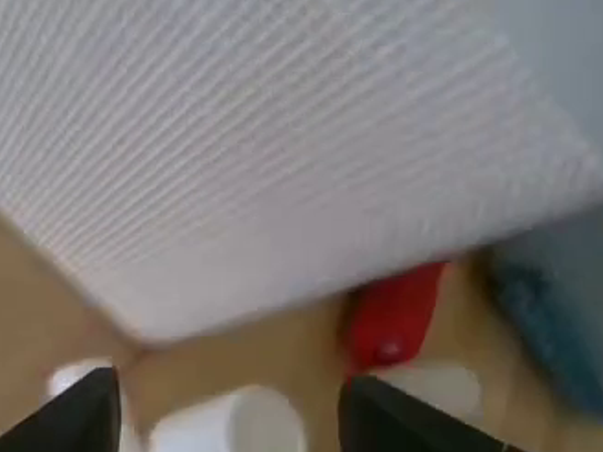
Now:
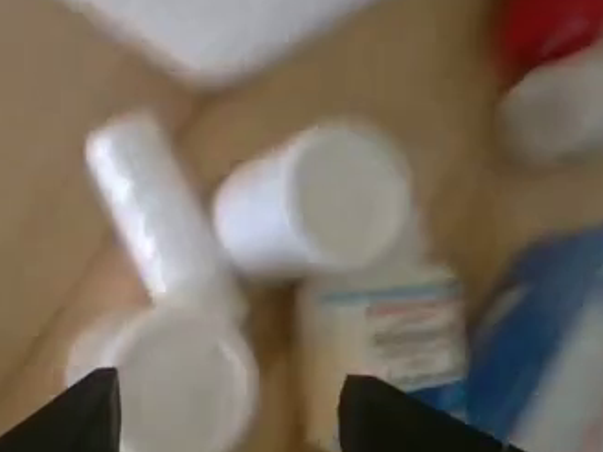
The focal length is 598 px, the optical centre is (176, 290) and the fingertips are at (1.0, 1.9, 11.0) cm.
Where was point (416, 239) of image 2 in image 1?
out of view
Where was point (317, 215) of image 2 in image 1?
out of view
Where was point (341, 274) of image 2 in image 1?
out of view
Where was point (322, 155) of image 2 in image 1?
[253, 408]
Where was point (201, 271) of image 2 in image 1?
out of view
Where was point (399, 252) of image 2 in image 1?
out of view
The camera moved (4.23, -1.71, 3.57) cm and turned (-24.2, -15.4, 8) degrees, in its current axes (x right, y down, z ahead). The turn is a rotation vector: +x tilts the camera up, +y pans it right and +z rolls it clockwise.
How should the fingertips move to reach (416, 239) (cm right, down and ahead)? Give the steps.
In image 1: out of view, so can't triangulate
Depth by eye ~ 19.9 cm
Right of the camera = (x - centre x) * depth / focal length = (416 - 176) * 19.9 / 598 = 8.0 cm
Down from the camera = (y - centre y) * depth / focal length = (239 - 290) * 19.9 / 598 = -1.7 cm
From the fingertips = (right, down, depth) - fingertips = (8.0, -1.7, 19.9) - (1.0, 1.9, 11.0) = (7.0, -3.6, 8.9) cm
Between the fingers? no
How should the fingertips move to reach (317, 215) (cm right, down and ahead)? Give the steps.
In image 1: out of view, so can't triangulate
Depth by eye ~ 16.0 cm
Right of the camera = (x - centre x) * depth / focal length = (317 - 176) * 16.0 / 598 = 3.8 cm
Down from the camera = (y - centre y) * depth / focal length = (215 - 290) * 16.0 / 598 = -2.0 cm
From the fingertips = (right, down, depth) - fingertips = (3.8, -2.0, 16.0) - (1.0, 1.9, 11.0) = (2.8, -3.9, 5.0) cm
Between the fingers? no
